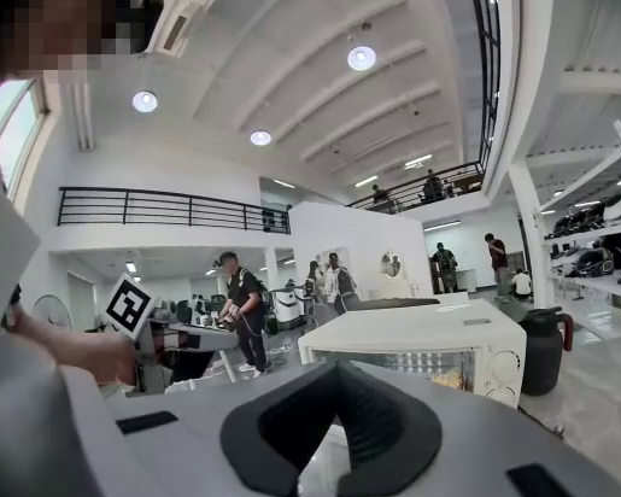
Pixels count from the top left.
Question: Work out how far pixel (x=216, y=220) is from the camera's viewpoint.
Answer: 4676 mm

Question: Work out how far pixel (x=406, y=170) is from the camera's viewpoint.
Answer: 7276 mm

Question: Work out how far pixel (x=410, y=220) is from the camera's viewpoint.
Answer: 3518 mm

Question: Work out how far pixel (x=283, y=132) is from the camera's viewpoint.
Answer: 5768 mm

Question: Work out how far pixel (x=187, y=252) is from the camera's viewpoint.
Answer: 4423 mm

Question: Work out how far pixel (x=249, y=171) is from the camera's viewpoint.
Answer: 5714 mm

